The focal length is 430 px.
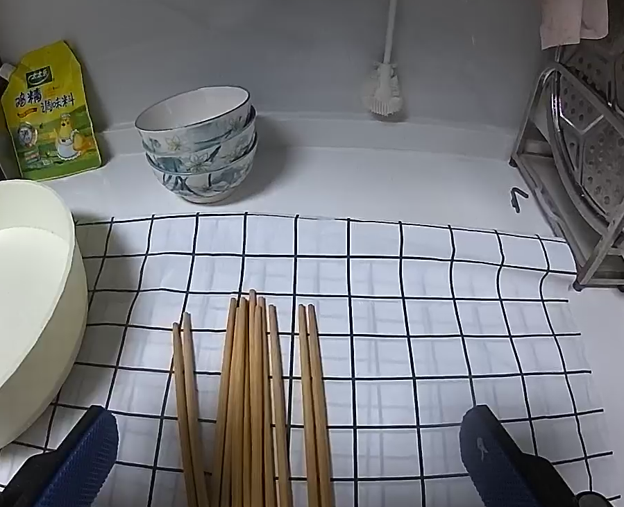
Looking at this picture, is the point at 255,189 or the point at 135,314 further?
the point at 255,189

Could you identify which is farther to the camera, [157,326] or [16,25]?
[16,25]

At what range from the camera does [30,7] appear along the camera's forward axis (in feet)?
1.189

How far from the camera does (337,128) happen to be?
19.82 inches

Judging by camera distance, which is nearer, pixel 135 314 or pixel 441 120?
pixel 135 314

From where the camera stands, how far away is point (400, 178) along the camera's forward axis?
0.483 meters

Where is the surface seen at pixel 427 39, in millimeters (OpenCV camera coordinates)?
(131, -243, 426)

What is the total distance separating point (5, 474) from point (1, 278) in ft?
0.627

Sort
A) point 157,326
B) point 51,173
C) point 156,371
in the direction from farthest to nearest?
point 51,173, point 157,326, point 156,371

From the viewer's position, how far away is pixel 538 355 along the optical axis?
321mm

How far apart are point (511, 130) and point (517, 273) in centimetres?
24.1

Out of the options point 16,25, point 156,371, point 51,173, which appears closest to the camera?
point 156,371

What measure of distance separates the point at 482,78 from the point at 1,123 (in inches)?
23.57

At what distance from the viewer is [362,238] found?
375 mm

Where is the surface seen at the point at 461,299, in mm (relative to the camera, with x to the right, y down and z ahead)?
(133, 39, 362)

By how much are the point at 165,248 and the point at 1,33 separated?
1.225 feet

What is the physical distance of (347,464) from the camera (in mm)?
264

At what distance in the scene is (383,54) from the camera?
44.4cm

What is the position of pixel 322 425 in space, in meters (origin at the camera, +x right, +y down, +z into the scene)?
(0.008, 0.119, 0.279)

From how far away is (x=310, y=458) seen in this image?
0.263 m

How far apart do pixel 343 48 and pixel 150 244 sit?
0.967ft

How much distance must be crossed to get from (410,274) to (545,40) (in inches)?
10.76

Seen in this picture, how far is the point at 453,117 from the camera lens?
0.498 metres
